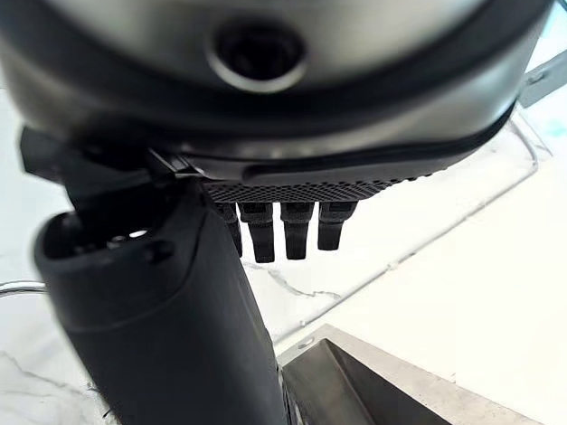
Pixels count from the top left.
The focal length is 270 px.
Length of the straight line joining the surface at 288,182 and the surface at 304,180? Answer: 0.4 centimeters
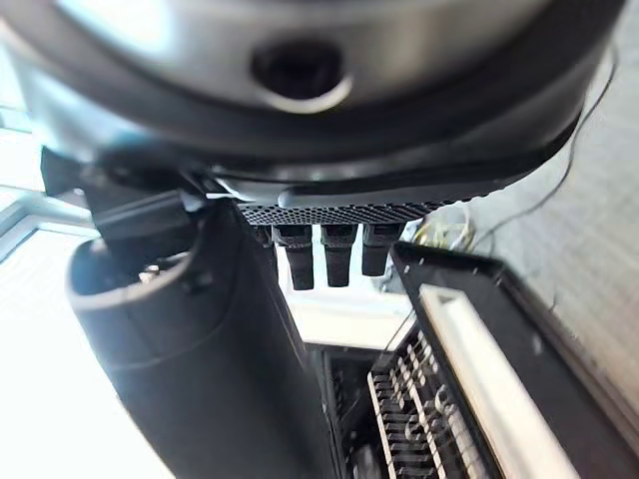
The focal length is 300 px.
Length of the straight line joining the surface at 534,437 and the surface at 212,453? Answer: 31.8 centimeters
